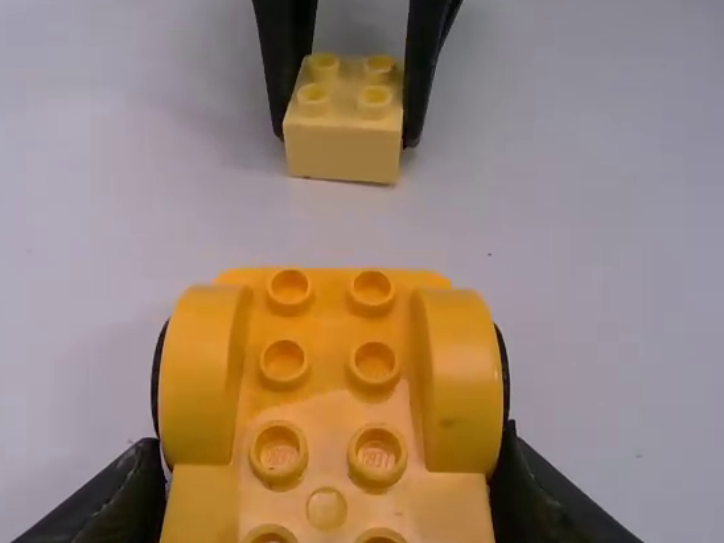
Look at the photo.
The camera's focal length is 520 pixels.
Query: Camera-to-yellow block at (x=344, y=119) range? A rough figure will do.
Result: 14 cm
Query: Estimate the yellow block at (x=344, y=119)'s real width, not how big it looks in the image. A rough figure will do.
Result: 3 cm
